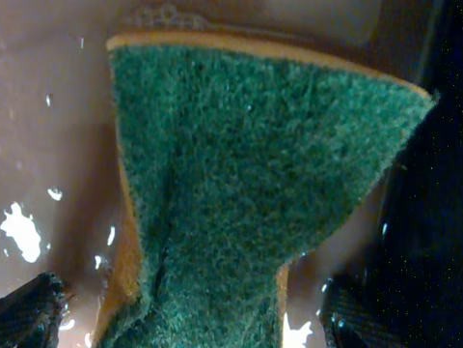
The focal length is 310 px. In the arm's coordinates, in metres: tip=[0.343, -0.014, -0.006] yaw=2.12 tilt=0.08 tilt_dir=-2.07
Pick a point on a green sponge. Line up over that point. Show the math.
Green sponge: pixel (259, 184)
Where the gripper would land: (190, 285)
Offset right in the image ≈ 0.017 m
Offset up in the image ≈ 0.037 m
Image right, in the arm's axes = (cos(yaw), sin(yaw)) = (cos(2.12), sin(2.12)) = (-0.522, 0.853)
Image up, in the arm's axes = (-sin(yaw), cos(yaw)) = (-0.853, -0.522)
Move = offset right · image right + offset up · image up = 0.017 · (-0.522, 0.853) + 0.037 · (-0.853, -0.522) = (-0.040, -0.005) m
Goal = tip + move = (0.343, -0.014) + (-0.040, -0.005) = (0.303, -0.019) m
Length of the move = √((-0.040)² + (-0.005)²) = 0.040 m
Lined up already (within 0.02 m)? 0.040 ≥ 0.02, so no
